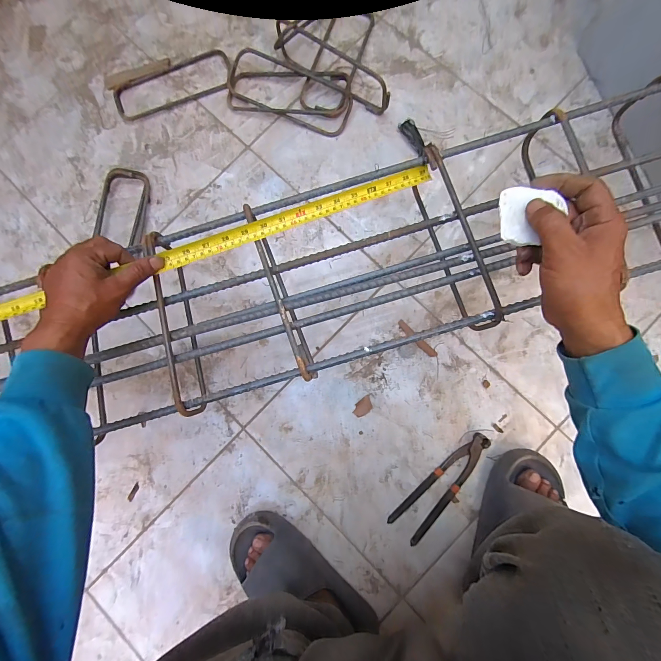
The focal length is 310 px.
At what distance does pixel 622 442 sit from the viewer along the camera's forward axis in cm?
26.1

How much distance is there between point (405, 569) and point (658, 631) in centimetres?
47.0

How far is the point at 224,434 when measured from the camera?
0.581m

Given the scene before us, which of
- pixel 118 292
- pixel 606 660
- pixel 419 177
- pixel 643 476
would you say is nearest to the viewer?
pixel 606 660

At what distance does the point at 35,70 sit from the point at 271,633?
1.118m

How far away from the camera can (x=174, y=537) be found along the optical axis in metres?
0.568

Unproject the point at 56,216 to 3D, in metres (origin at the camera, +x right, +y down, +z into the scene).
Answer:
(-0.572, -0.237, 0.648)

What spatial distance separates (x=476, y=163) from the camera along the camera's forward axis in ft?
2.028

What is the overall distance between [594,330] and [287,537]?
1.731 ft

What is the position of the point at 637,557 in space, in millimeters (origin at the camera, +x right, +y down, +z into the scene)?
(181, 134, 183)

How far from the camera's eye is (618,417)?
0.854 feet

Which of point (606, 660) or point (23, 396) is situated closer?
point (606, 660)

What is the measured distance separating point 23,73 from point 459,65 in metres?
0.952

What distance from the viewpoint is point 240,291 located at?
1.987ft

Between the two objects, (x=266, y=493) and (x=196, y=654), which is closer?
(x=196, y=654)

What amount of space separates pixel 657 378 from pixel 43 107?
3.684ft

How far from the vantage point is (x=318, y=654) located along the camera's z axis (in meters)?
0.307

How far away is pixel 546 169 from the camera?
1.982ft

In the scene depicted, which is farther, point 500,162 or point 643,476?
point 500,162

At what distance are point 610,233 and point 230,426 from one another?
0.592 metres

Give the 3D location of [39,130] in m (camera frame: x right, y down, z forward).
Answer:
(-0.635, -0.436, 0.676)

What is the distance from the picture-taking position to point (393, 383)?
575 millimetres

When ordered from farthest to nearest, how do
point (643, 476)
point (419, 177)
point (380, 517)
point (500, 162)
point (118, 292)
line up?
point (500, 162) > point (380, 517) > point (419, 177) > point (118, 292) > point (643, 476)
